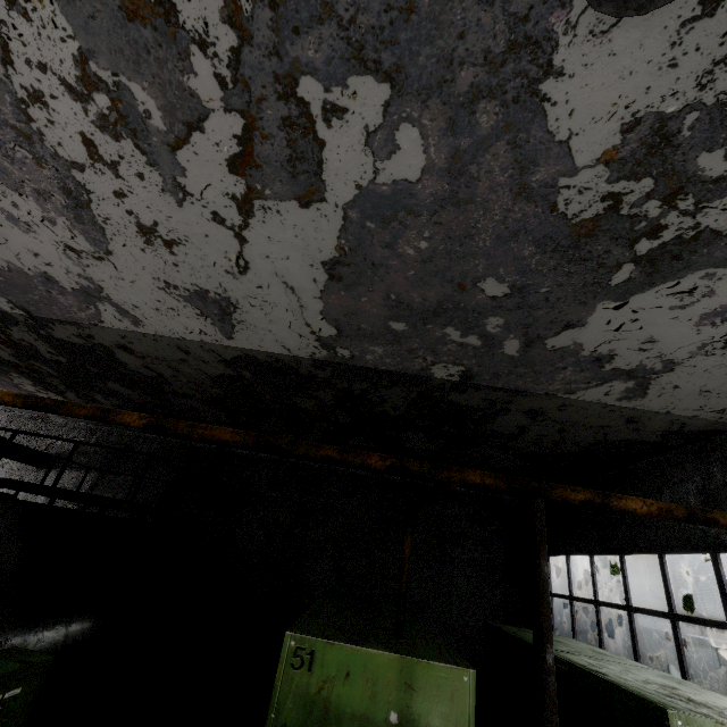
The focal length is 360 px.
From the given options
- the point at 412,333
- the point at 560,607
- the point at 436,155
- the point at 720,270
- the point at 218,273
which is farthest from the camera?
the point at 560,607

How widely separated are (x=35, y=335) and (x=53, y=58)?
7153mm

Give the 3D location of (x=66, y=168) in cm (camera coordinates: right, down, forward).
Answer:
(-317, -208, 388)

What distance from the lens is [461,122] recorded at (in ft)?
9.34

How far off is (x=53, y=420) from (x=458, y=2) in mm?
19581

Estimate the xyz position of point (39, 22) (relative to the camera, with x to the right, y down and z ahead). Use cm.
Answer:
(-243, -256, 273)

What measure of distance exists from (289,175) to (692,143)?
328 centimetres

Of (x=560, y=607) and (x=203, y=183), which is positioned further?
(x=560, y=607)

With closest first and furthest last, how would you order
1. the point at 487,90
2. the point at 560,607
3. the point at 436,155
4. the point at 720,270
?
the point at 487,90
the point at 436,155
the point at 720,270
the point at 560,607

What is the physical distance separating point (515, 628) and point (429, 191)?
972 centimetres

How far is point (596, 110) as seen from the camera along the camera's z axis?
263 centimetres

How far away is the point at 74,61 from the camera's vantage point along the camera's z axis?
2.93 metres

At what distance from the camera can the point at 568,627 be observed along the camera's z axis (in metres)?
15.3

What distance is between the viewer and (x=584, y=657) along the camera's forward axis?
20.0 feet

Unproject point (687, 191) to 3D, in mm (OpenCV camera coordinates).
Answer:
(2697, -1431, 3023)

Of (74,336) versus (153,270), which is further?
(74,336)

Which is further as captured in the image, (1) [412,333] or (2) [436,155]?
(1) [412,333]

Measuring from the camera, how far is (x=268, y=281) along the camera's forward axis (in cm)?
498

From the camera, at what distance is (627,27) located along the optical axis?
223cm

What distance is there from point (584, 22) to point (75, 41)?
3644mm

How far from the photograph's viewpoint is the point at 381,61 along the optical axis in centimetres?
259

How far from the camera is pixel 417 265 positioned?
4.26 m

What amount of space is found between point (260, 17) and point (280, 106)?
1.81 ft
